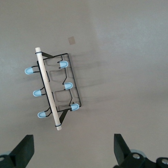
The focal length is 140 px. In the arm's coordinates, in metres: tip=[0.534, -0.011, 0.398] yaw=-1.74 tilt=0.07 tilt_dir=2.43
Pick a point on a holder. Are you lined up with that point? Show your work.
Holder: at (48, 88)
Spot straight below the gripper: (84, 86)
Gap right in the picture ≈ -0.094 m
Gap up in the picture ≈ 0.021 m
Picture right, in the arm's axes = (cos(yaw), sin(yaw)) = (cos(-1.74), sin(-1.74)) = (-0.168, -0.986)
Picture up, in the arm's axes = (-sin(yaw), cos(yaw)) = (0.986, -0.168)
Move = gap right * picture right + gap up * picture up = -0.094 * (-0.168, -0.986) + 0.021 * (0.986, -0.168) = (0.036, 0.089) m
Goal = tip + move = (0.534, -0.011) + (0.036, 0.089) = (0.570, 0.078) m
Length of the move = sqrt(0.036^2 + 0.089^2) = 0.096 m
Lined up (within 0.02 m)? 0.096 >= 0.02, so no
